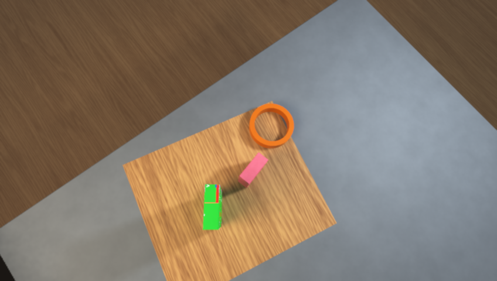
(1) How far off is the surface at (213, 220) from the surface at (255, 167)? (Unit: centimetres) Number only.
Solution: 15.1
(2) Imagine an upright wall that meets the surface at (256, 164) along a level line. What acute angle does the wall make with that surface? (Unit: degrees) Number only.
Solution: 90
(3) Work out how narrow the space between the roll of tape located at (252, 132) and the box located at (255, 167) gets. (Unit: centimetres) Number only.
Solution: 3.3
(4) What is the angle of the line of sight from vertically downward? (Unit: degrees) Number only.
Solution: 15
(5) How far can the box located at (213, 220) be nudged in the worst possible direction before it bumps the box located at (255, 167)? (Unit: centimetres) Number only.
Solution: 4.1
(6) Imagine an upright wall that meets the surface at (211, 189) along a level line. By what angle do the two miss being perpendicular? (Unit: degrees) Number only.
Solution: 0
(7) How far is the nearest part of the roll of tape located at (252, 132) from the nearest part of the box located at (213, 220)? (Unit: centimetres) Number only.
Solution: 13.1
